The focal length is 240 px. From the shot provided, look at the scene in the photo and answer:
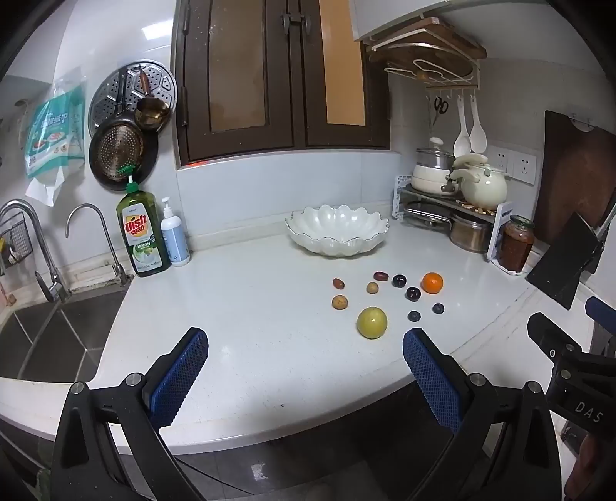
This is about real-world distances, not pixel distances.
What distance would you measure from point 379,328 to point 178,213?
0.602 metres

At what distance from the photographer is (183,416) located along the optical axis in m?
0.225

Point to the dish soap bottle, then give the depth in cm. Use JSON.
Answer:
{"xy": [141, 231], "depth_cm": 48.6}

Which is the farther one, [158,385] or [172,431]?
[172,431]

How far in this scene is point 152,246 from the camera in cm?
51.6

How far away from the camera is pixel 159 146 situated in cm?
50.2

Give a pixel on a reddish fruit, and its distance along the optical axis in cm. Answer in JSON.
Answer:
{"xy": [380, 274], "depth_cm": 48.3}

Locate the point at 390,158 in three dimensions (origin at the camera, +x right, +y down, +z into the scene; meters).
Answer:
(0.310, -0.375, 0.769)

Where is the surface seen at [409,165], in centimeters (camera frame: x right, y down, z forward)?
(40.3, -37.5, 80.9)

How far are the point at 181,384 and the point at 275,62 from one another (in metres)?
0.829

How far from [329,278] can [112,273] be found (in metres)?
0.625

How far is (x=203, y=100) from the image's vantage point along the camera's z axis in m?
0.541

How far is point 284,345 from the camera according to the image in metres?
0.342

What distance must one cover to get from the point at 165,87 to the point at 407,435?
98.6 cm

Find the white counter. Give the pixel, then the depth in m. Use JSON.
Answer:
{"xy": [239, 309], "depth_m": 0.421}

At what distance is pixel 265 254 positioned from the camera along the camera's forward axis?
0.615 meters

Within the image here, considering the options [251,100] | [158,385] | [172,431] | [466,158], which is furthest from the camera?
[251,100]

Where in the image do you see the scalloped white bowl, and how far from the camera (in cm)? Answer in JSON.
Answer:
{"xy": [337, 230], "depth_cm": 72.2}

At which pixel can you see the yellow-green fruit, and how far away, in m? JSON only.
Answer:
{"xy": [371, 323], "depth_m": 0.331}

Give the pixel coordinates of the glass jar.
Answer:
(515, 242)

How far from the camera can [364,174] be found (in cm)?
76.4

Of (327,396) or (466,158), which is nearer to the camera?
(327,396)

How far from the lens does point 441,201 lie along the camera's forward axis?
0.609m
